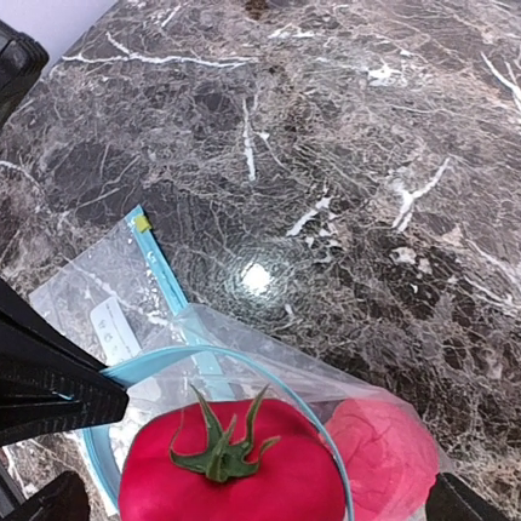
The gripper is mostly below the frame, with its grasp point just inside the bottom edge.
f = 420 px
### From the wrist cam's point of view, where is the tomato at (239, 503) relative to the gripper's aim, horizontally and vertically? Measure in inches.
left by 0.2 inches and down by 0.5 inches

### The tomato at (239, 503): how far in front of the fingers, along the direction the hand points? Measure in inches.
~0.4 inches

